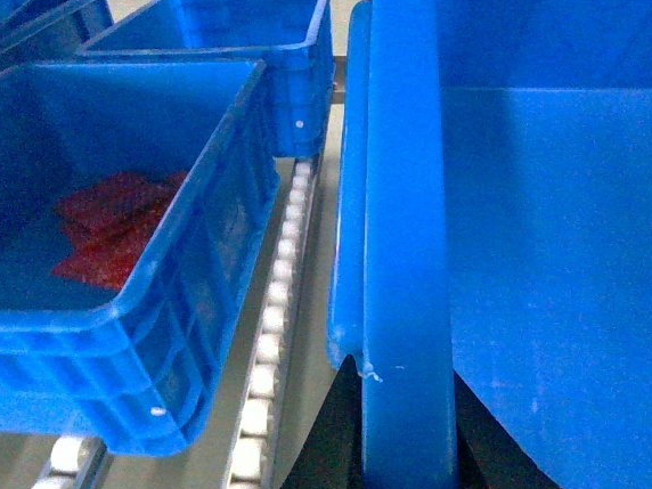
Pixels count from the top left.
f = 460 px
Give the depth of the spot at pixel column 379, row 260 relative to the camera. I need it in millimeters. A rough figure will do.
82 mm
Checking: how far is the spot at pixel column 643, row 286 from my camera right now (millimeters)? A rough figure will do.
248 mm
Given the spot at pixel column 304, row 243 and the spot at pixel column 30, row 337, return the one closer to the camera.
The spot at pixel column 30, row 337
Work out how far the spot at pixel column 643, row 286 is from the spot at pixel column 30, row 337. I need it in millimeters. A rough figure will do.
340 mm
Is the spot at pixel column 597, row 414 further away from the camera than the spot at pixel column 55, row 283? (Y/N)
N
